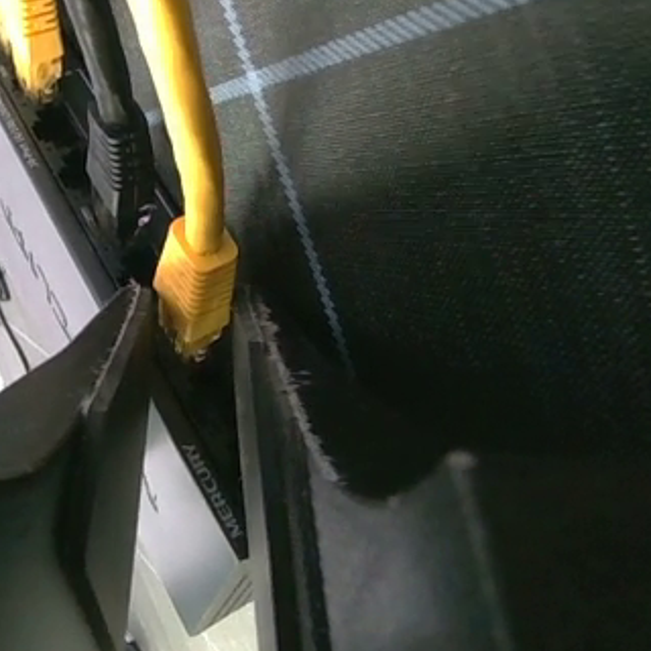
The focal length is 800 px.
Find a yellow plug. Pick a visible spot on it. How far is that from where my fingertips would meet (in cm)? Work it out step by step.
Where the fingertips would meet: at (193, 305), depth ≈ 14.9 cm
Yellow plug: at (194, 281), depth ≈ 12.6 cm
Ahead = object depth - fingertip depth = 12.6 - 14.9 = -2.3 cm
Right of the fingertips ≈ 0.1 cm
Down from the fingertips ≈ -0.6 cm
Distance = sqrt(ahead^2 + right^2 + down^2) = sqrt((-2.3)^2 + 0.1^2 + (-0.6)^2) = 2.4 cm
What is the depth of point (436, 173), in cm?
9.2
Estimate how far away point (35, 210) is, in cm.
18.2
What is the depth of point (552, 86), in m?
0.072
